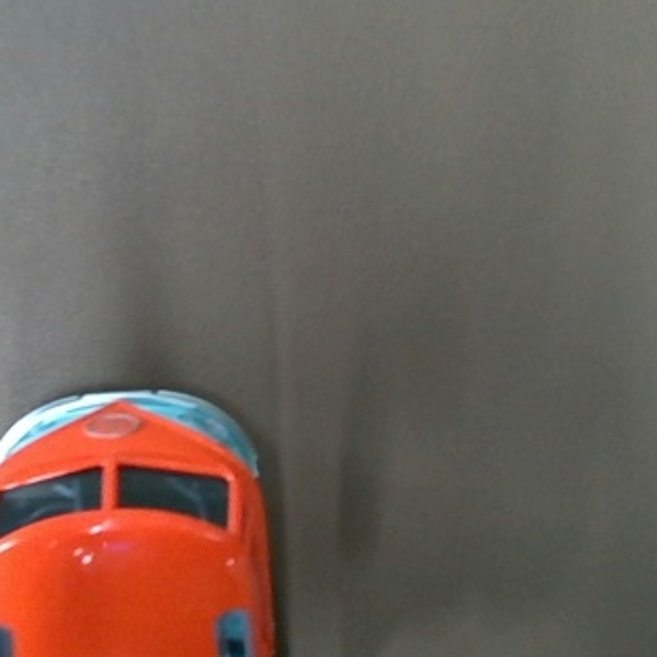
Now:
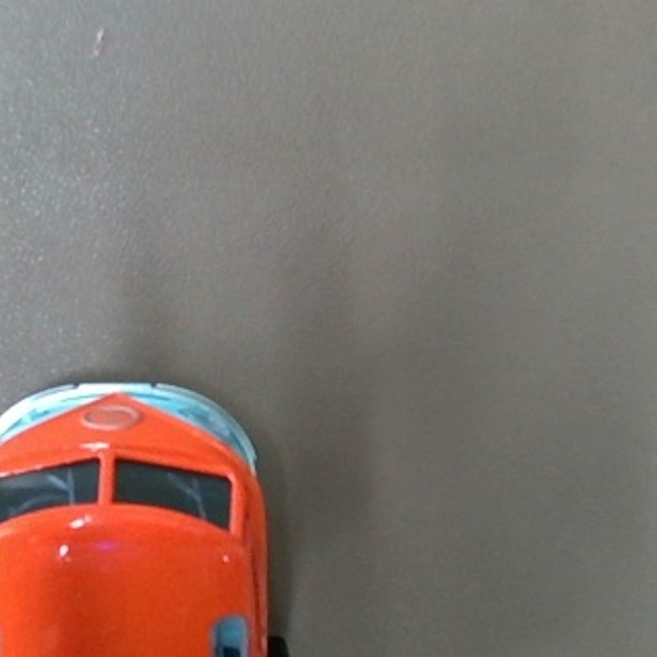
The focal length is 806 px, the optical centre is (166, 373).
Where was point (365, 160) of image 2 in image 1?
out of view
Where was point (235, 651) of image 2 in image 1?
on the gripper
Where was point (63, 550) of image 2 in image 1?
moved
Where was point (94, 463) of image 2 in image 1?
moved
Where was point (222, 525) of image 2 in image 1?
on the gripper
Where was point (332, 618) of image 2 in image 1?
out of view
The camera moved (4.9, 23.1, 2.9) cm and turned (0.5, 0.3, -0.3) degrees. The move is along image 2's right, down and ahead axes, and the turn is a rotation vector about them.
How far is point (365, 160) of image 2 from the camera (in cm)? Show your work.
Match in image 1: out of view, so can't triangulate
Estimated depth ≈ 15.3 cm
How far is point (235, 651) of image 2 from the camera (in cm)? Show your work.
Match in image 1: it moves with the camera, so can't triangulate
Estimated depth ≈ 10.6 cm
